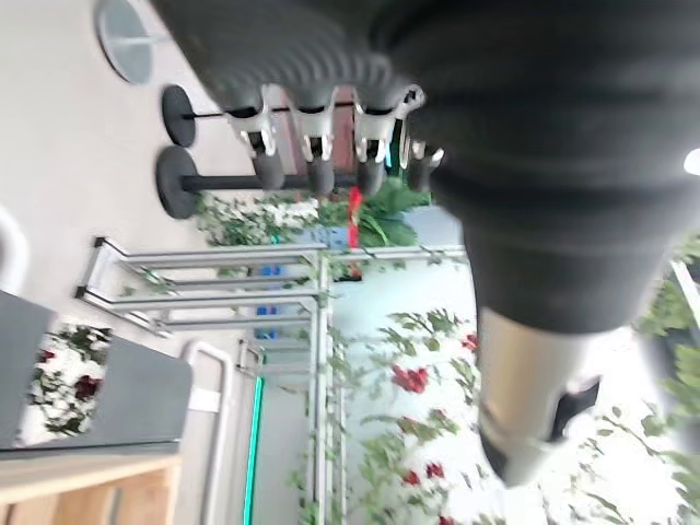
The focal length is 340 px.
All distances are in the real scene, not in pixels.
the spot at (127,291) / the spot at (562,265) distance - 136 cm
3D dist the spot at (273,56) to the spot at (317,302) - 86 cm
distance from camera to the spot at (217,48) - 8 cm
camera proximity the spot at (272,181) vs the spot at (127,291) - the spot at (272,181)
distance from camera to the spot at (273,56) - 8 cm
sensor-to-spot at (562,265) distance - 7 cm
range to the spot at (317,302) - 93 cm
